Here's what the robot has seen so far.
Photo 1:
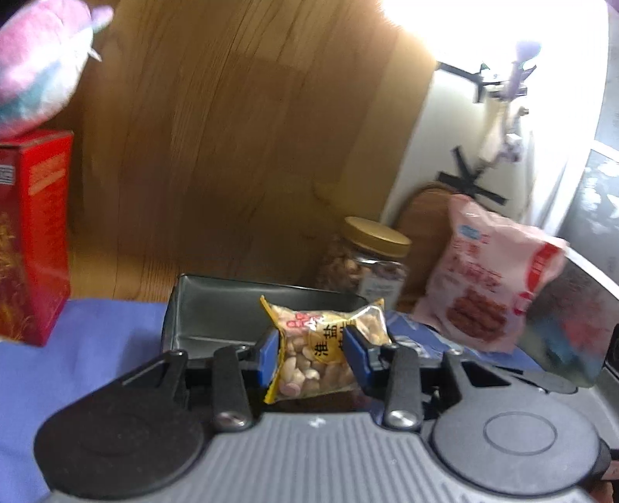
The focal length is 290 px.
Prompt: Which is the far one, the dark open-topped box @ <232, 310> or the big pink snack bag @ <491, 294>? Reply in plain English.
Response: The big pink snack bag is deeper.

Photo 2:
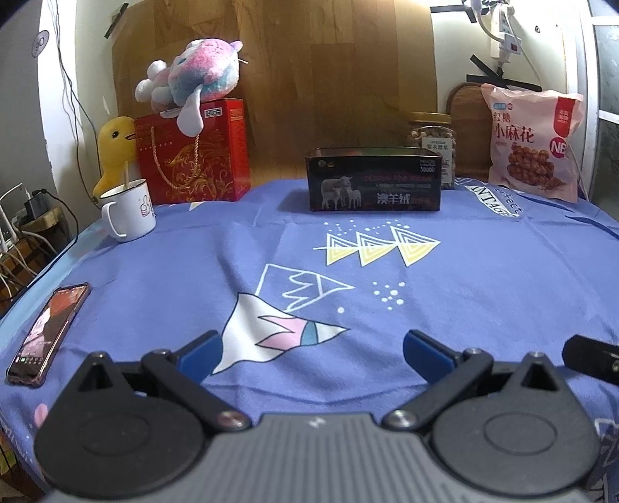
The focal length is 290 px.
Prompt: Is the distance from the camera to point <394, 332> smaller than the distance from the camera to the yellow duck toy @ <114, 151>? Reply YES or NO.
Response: YES.

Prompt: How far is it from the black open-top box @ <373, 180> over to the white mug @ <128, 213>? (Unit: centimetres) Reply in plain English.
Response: roughly 38.7cm

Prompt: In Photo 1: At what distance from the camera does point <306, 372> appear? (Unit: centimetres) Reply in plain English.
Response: The depth is 14.1cm.

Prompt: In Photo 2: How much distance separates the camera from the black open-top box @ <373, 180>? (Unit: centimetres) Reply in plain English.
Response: Estimated at 40.8cm.

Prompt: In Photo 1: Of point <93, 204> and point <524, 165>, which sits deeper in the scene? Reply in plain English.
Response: Point <524, 165>, by depth.

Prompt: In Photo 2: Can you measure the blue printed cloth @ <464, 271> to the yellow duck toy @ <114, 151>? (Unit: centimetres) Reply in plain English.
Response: roughly 63.9cm

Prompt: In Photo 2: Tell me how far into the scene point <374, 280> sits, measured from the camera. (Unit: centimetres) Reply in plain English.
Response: About 27.5cm from the camera.

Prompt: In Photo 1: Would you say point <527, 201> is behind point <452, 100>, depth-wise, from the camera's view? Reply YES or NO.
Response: YES.

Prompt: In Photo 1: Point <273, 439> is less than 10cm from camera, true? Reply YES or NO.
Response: YES.

